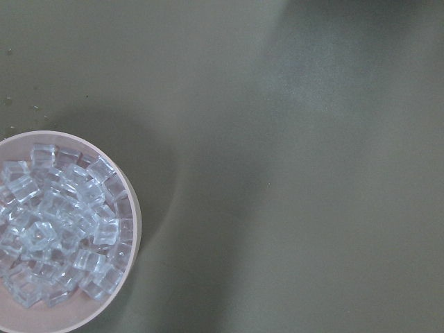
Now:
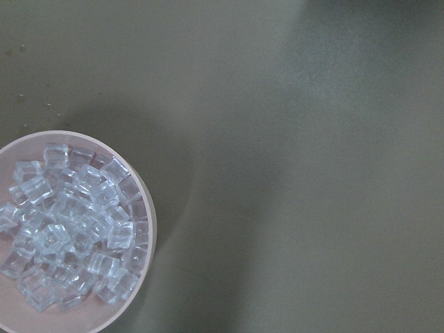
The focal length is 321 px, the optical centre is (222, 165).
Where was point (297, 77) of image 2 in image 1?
[276, 80]
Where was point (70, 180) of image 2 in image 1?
[57, 179]
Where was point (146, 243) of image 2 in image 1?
[131, 239]
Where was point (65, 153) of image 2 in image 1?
[52, 153]
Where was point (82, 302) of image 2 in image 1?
[69, 298]
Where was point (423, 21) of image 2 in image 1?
[392, 29]
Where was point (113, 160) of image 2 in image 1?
[99, 159]
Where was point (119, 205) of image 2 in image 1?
[105, 203]
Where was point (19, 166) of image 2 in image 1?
[7, 165]
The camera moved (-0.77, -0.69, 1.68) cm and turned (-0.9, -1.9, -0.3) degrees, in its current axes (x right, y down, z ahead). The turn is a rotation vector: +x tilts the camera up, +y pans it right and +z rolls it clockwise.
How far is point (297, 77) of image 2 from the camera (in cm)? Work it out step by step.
Same point in image 1: (276, 80)
Lens distortion: small
Without the rotation = (276, 80) rotated by (0.9, 1.9, 0.3) degrees = (288, 74)
Parallax in x = 288 - 297 = -9 px, too small to triangulate
Estimated depth ~ 38.4 cm
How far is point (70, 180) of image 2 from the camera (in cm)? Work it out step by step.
Same point in image 1: (57, 179)
Lens distortion: small
Without the rotation = (57, 179) rotated by (0.9, 1.9, 0.3) degrees = (70, 173)
Parallax in y = 173 - 180 = -7 px, too small to triangulate
Estimated depth ~ 34.7 cm
